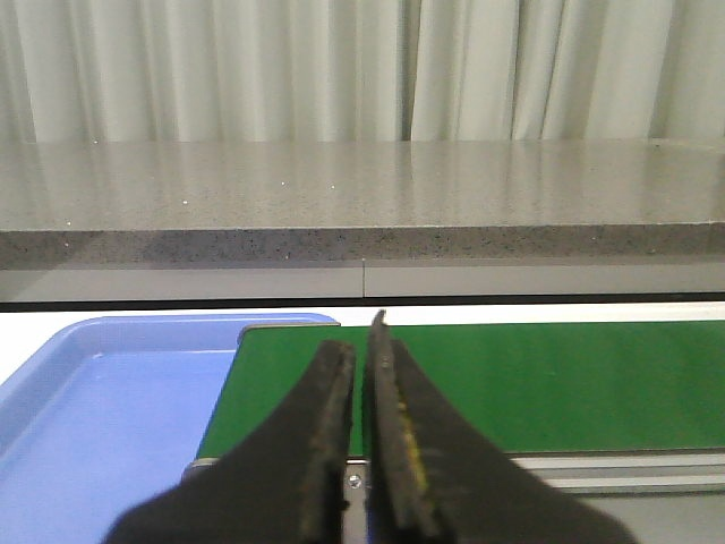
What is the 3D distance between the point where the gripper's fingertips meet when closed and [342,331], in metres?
0.311

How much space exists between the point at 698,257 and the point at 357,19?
0.721 meters

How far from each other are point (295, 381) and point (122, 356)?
0.236 meters

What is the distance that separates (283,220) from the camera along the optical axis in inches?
24.56

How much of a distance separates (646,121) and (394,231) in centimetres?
77.7

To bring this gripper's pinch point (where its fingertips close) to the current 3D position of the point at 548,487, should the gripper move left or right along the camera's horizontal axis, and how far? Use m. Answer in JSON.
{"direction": "right", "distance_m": 0.021}

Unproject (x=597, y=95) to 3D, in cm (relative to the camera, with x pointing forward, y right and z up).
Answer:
(111.3, 46.3, 30.3)

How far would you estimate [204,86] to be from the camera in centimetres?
107.4

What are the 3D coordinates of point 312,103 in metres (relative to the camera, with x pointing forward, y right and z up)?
(1.070, -0.098, 0.278)

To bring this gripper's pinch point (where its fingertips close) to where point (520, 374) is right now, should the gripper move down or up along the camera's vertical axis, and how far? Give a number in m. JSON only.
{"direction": "down", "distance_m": 0.050}

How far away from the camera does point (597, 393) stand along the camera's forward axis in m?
0.352

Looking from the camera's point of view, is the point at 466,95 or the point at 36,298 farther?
the point at 466,95

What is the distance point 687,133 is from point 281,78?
2.667 feet

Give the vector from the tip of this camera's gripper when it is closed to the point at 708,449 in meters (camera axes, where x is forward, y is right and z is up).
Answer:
(0.189, 0.188, -0.076)

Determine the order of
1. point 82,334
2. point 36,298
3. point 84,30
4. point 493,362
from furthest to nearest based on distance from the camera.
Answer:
1. point 84,30
2. point 36,298
3. point 82,334
4. point 493,362

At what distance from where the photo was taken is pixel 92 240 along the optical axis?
23.52 inches

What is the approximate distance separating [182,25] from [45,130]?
1.120 feet

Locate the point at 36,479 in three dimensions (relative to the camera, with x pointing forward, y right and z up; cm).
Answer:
(37.7, -21.9, -15.5)

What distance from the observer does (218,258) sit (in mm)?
610

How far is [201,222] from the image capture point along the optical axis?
0.616m

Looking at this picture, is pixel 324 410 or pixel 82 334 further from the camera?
pixel 82 334

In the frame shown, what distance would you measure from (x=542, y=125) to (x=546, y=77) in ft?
0.294

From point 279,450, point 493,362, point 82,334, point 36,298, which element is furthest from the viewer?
point 36,298

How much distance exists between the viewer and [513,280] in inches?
24.54

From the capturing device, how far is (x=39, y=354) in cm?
47.3

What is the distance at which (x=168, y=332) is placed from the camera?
0.531 metres
